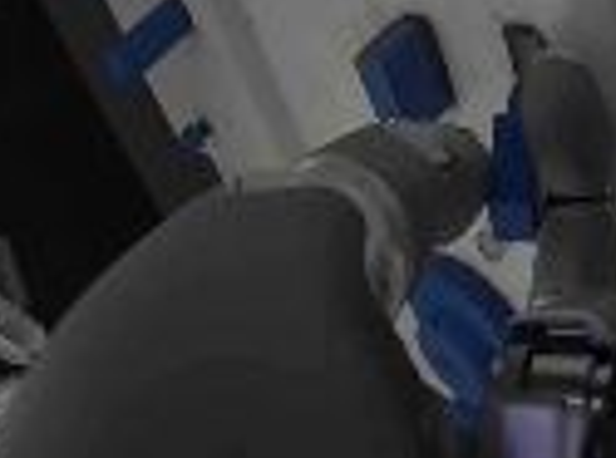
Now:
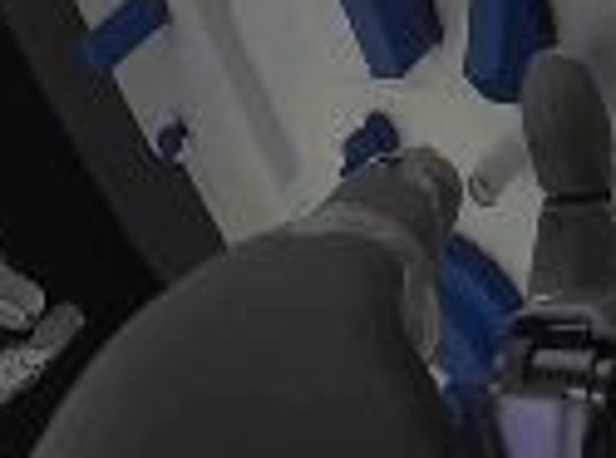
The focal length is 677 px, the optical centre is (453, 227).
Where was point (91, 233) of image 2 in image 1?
[115, 188]
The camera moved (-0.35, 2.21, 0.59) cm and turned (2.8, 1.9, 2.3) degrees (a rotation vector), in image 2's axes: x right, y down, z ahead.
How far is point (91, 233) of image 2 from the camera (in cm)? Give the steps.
Same point in image 1: (115, 188)
Lens distortion: too large to triangulate
Depth ~ 174.7 cm
